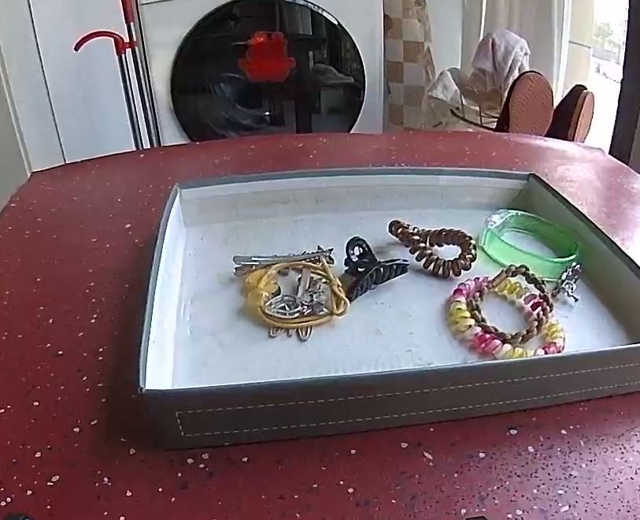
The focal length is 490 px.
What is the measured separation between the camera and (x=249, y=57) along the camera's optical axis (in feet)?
3.72

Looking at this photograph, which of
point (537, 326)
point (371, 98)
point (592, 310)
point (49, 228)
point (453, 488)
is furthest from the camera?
point (371, 98)

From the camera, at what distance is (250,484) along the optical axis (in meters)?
0.17

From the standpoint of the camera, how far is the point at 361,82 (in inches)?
49.19

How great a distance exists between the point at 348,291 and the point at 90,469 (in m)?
0.16

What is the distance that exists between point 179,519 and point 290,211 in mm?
245

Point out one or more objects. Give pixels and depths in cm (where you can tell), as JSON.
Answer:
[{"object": "red-handled mop", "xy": [127, 4], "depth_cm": 83.9}, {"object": "green bangle", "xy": [530, 236]}, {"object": "grey tray", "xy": [402, 404], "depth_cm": 19.0}, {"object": "brown braided band", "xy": [507, 310]}, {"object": "brown spiral hair tie", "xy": [433, 244]}]

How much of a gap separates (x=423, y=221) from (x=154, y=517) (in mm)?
277

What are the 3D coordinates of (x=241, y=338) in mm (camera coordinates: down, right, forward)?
(40, -40, 245)

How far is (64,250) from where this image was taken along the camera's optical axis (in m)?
0.34

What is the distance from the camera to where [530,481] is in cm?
17.7

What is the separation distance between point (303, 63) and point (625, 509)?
120.1 centimetres

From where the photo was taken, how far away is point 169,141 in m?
1.22

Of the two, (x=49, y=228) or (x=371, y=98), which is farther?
(x=371, y=98)

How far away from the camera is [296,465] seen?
18.3 cm

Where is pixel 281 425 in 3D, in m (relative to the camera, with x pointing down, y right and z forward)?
(0.065, -0.015, 0.185)

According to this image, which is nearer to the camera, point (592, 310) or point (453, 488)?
point (453, 488)

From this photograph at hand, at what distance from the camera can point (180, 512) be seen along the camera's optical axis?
0.528 ft
